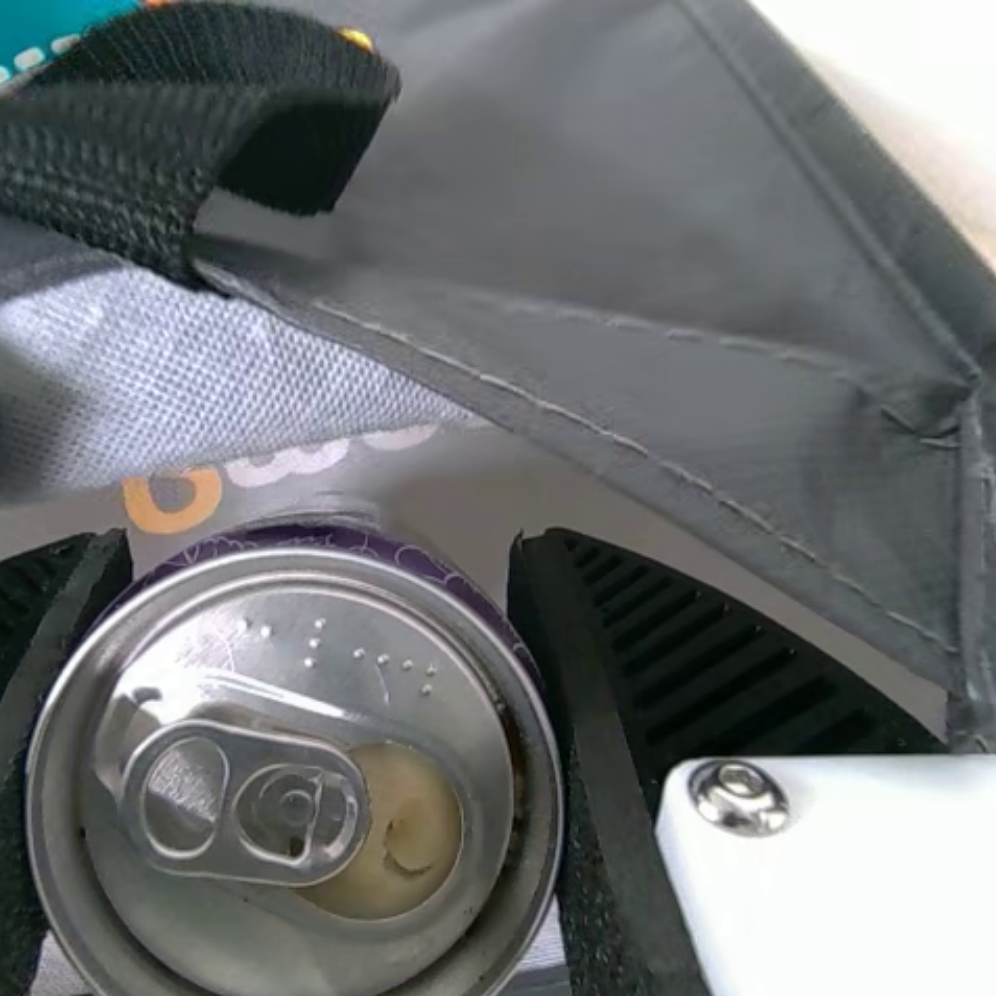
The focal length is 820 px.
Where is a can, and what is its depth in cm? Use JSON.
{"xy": [293, 771], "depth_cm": 8.0}
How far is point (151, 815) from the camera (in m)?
0.080
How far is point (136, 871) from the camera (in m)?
0.084
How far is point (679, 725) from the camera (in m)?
0.079
